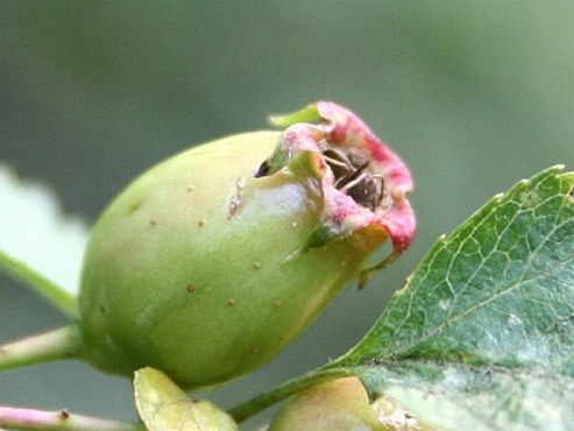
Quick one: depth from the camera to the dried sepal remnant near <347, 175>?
Roughly 6.4 centimetres

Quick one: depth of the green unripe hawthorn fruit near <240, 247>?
Roughly 6.1 centimetres

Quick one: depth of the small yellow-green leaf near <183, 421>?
Roughly 6.1 centimetres

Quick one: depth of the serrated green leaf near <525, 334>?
Roughly 5.9 centimetres

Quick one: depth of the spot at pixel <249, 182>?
Roughly 6.2 centimetres

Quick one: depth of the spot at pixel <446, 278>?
Roughly 6.2 centimetres

